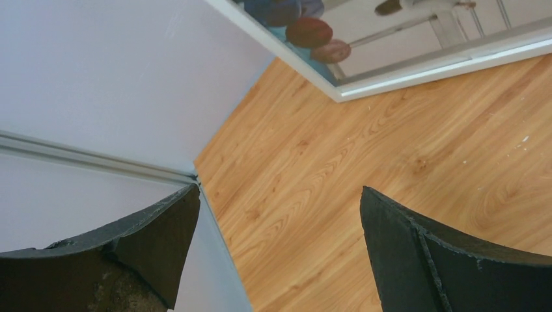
Any idea how far the spot at x=169, y=272 is from the spot at x=47, y=51? Report lengths in cm.
55.1 cm
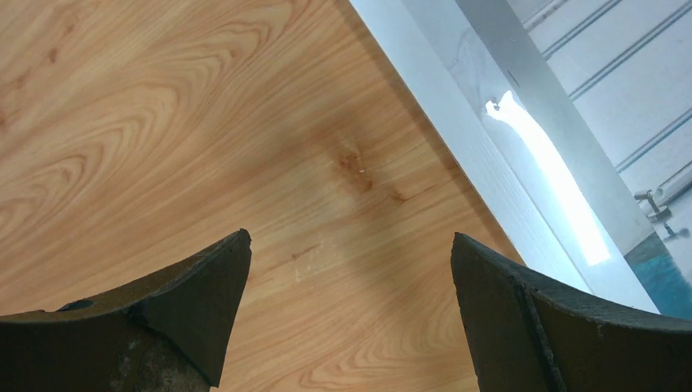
Any idea how far the spot at x=350, y=177 is from the spot at x=544, y=302? Report lengths in cm.
14.3 cm
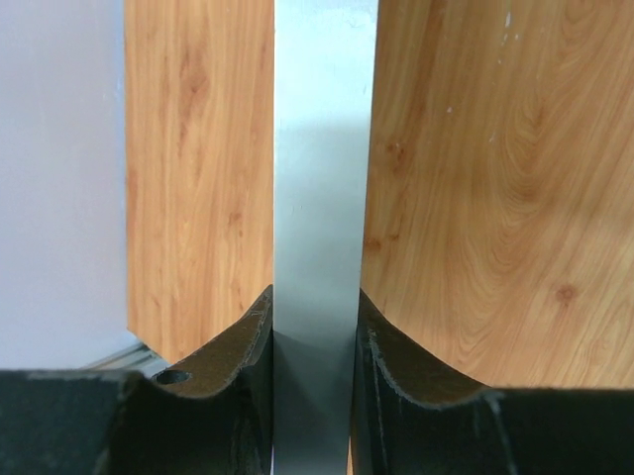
Any idea how far the spot at x=571, y=351 is from the spot at x=419, y=67? Report lengths in cm.
24.5 cm
